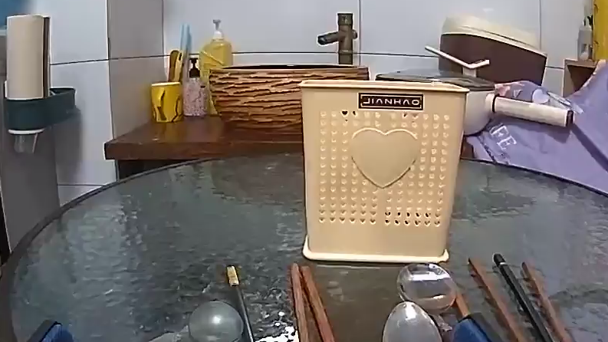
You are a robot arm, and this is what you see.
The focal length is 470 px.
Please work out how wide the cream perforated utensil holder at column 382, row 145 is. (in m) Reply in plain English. The cream perforated utensil holder at column 382, row 145 has a width of 0.131 metres.
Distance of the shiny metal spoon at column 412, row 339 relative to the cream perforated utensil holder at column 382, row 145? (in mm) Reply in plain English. The vector from the cream perforated utensil holder at column 382, row 145 to the shiny metal spoon at column 412, row 339 has a length of 170 millimetres.
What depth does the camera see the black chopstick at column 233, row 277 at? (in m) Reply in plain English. The black chopstick at column 233, row 277 has a depth from the camera of 0.382 metres.
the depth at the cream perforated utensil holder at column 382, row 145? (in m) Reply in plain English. In this image, the depth of the cream perforated utensil holder at column 382, row 145 is roughly 0.378 metres.
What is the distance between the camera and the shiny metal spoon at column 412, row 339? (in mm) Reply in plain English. The shiny metal spoon at column 412, row 339 is at a depth of 265 millimetres.
